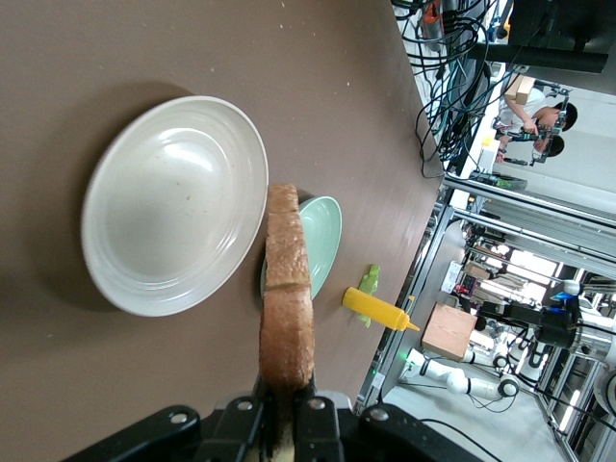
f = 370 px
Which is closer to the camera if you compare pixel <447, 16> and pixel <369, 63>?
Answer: When pixel <447, 16> and pixel <369, 63> are compared by distance to the camera, the closer is pixel <369, 63>.
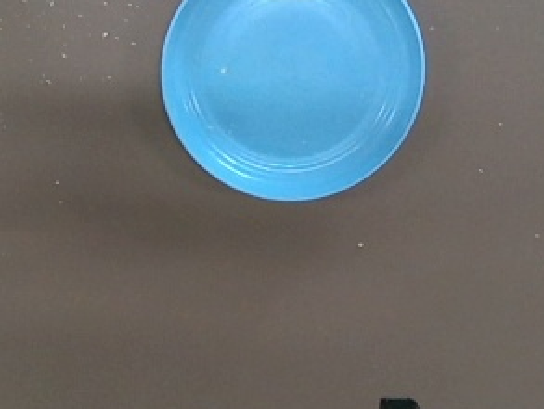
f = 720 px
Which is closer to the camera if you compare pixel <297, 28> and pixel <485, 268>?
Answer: When pixel <297, 28> and pixel <485, 268> are compared by distance to the camera, the closer is pixel <297, 28>.
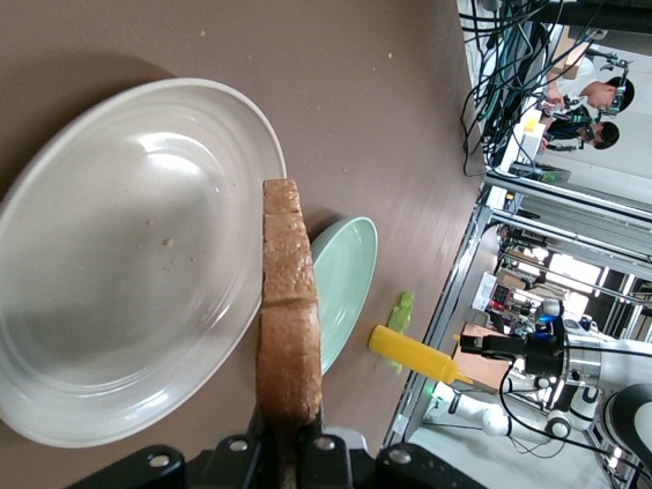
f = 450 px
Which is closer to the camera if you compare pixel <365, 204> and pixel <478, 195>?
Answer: When pixel <365, 204> and pixel <478, 195> are compared by distance to the camera, the closer is pixel <365, 204>.
